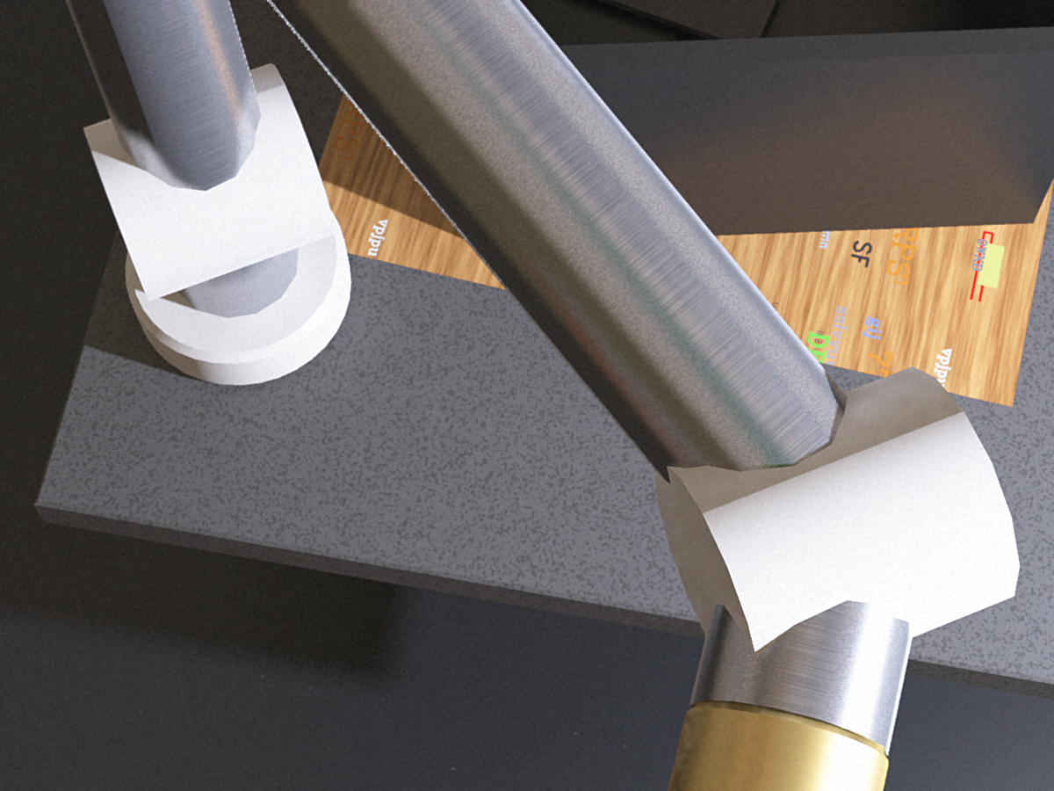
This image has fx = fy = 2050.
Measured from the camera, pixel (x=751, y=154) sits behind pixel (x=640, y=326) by 34.9 cm.
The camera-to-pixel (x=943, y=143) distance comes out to 102.2 cm.
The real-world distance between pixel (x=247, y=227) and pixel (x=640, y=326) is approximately 33.3 cm.
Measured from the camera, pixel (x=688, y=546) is 70.8 cm away.
